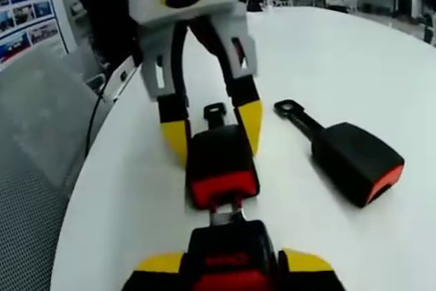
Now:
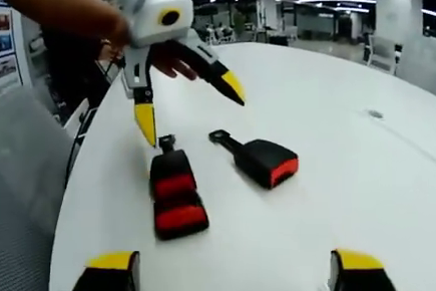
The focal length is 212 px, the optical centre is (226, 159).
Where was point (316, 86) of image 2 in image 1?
[394, 62]
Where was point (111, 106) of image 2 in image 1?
hidden
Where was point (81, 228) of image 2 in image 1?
[91, 226]
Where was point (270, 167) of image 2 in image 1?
[370, 176]
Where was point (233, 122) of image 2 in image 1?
[305, 92]
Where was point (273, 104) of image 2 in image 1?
[352, 76]
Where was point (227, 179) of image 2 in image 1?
[301, 180]
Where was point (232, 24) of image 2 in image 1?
out of view
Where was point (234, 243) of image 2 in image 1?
out of view
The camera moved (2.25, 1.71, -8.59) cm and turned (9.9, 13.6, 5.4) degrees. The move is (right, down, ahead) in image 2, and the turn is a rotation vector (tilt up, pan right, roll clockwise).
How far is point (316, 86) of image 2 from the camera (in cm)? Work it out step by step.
In image 1: (394, 62)
Lens distortion: too large to triangulate
Depth ≈ 52.9 cm
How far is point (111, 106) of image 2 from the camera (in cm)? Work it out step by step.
In image 1: hidden, so can't triangulate
Depth ≈ 53.9 cm
